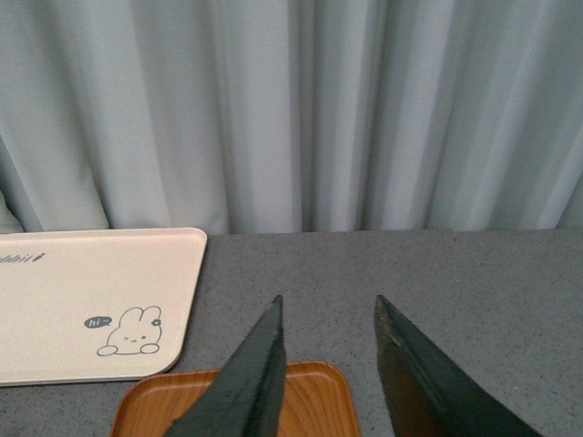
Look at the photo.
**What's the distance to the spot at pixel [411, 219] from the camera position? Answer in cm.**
62.1 cm

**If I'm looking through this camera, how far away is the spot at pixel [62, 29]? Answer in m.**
0.447 m

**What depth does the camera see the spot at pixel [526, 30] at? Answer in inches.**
18.1 in

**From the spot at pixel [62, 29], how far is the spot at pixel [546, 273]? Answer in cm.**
72.9 cm

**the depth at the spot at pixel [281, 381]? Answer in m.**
0.081 m

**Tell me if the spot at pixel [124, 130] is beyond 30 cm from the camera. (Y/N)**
Y

